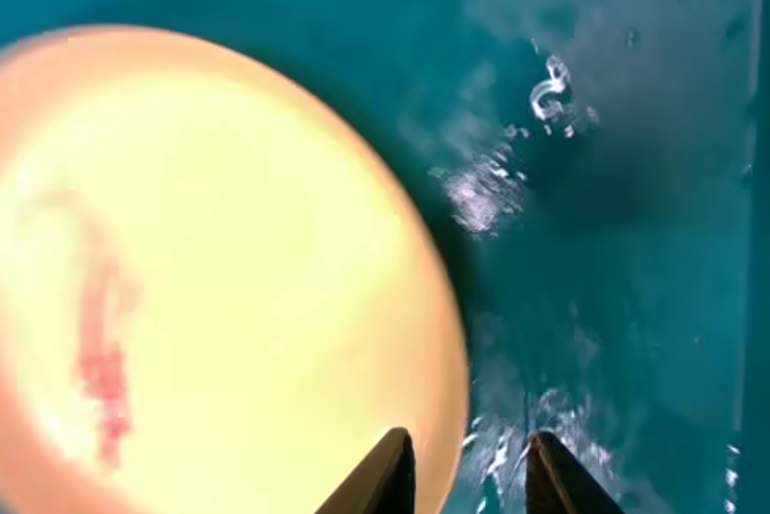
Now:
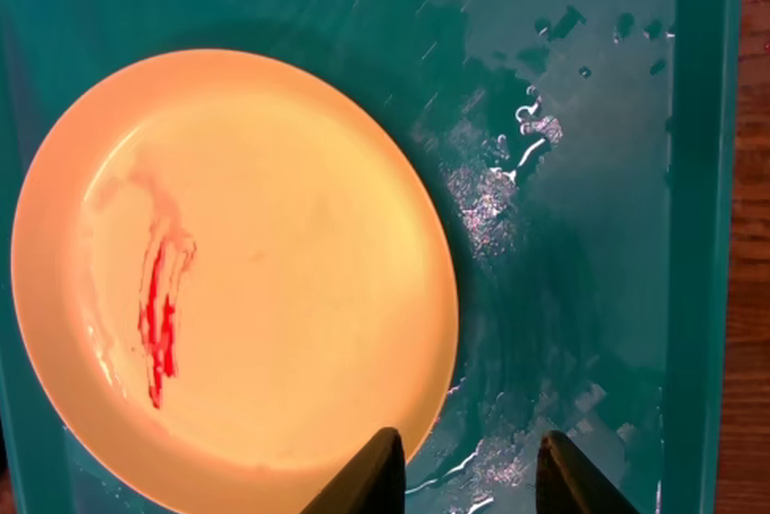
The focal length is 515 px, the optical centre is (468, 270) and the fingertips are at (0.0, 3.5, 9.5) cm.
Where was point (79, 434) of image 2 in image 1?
[21, 505]
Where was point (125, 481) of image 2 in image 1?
out of view
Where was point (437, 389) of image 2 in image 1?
[448, 445]
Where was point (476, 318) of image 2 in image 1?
[490, 367]
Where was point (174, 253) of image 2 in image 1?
[113, 290]
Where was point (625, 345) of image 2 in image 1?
[685, 398]
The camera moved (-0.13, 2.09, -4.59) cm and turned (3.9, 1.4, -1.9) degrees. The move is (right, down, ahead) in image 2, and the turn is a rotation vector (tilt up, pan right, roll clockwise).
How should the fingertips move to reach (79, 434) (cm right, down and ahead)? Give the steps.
In image 1: (21, 505)
Lens distortion: small
Without the rotation = (21, 505) rotated by (-3.9, -1.4, 1.9) degrees = (-26, 538)
Shift in x = -26 - 79 = -105 px
Pixels from centre = -26 - 468 = -494 px
Depth = (focal length * move right - pixels from centre * move ahead) / shift = (515 * (-0.13) - (-494) * (-4.59)) / (-105) = (-66.95 - 2267.46) / (-105) = -2334.41 / (-105) = 22.2 cm
Right of the camera ~ -17.0 cm
Down from the camera ~ 7.2 cm
From the fingertips = (right, down, depth) - fingertips = (-17.0, 7.2, 22.2) - (0.0, 3.5, 9.5) = (-17.0, 3.7, 12.7) cm
Between the fingers? no
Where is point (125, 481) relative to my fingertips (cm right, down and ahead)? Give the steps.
In image 1: out of view, so can't triangulate
Estimated depth ~ 21.7 cm
Right of the camera ~ -14.6 cm
Down from the camera ~ 9.0 cm
From the fingertips = (right, down, depth) - fingertips = (-14.6, 9.0, 21.7) - (0.0, 3.5, 9.5) = (-14.6, 5.5, 12.2) cm
Between the fingers? no
